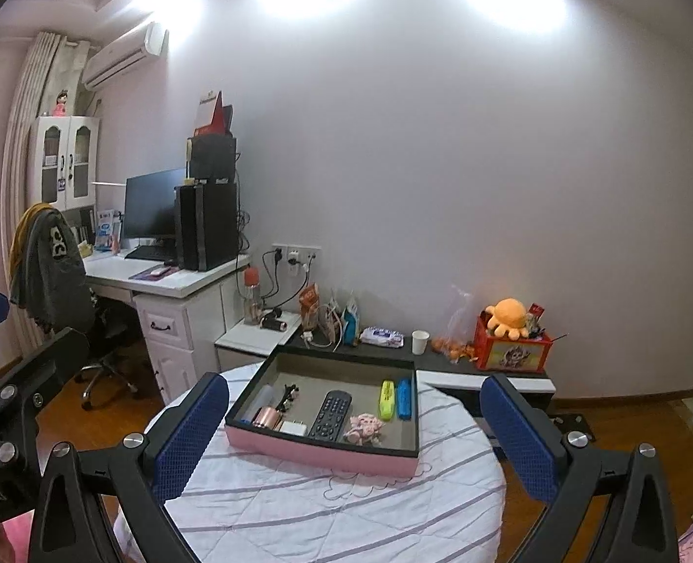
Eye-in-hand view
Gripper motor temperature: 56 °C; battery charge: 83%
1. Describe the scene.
A gripper reaches over a surface covered with a white striped quilt, where an open box holds a remote control and other small items. Behind it are a white desk with a computer and a low cabinet with assorted objects, including an orange plush toy. The walls are plain and the floor is wooden.
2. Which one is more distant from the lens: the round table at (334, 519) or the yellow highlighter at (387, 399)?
yellow highlighter
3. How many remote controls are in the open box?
There is one remote control in the box.
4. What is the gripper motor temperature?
The gripper motor temperature is 56 °C.
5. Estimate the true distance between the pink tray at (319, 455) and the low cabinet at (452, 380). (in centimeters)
86.3
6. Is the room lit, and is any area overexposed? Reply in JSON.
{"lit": true, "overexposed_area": "top of the image"}
